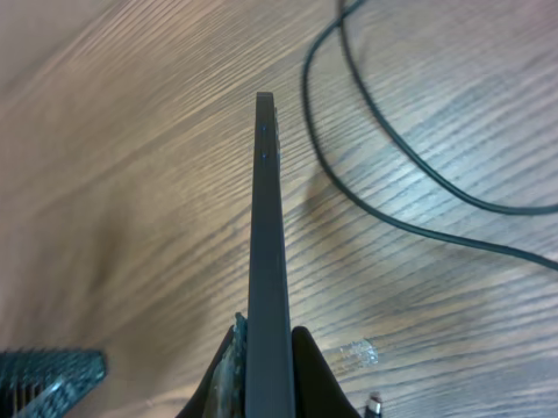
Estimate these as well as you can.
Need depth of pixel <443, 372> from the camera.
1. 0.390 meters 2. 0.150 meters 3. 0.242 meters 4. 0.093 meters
3.

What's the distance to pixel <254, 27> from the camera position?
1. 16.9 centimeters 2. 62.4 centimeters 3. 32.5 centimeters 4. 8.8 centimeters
3.

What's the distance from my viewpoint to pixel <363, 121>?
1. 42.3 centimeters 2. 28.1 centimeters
2.

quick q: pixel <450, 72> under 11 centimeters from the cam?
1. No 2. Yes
1.

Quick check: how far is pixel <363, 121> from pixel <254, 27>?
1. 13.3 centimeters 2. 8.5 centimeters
1.

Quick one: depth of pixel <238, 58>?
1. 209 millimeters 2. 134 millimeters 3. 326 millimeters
3.

